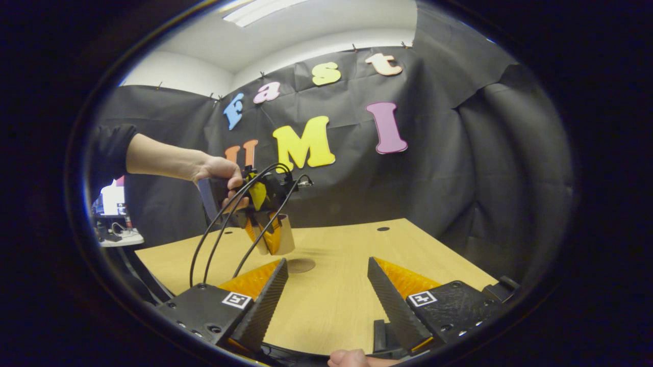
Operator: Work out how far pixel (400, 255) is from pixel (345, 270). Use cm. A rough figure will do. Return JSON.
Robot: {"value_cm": 14}
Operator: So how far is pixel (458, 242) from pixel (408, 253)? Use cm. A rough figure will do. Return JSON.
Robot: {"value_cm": 56}
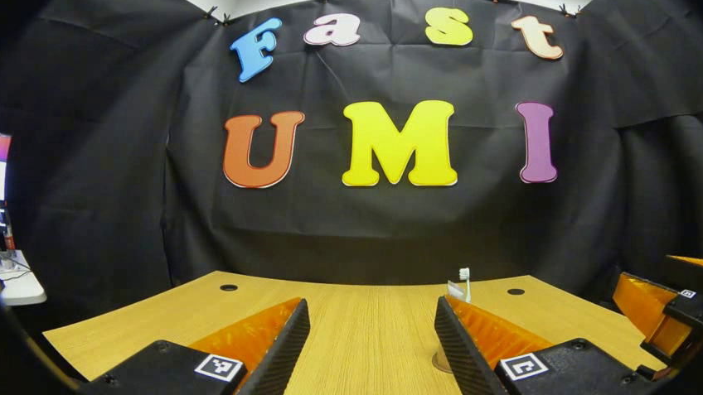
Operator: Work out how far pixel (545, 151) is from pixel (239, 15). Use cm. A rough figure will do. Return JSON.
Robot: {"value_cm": 75}
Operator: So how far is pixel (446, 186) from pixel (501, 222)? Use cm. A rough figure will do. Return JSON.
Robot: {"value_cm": 13}
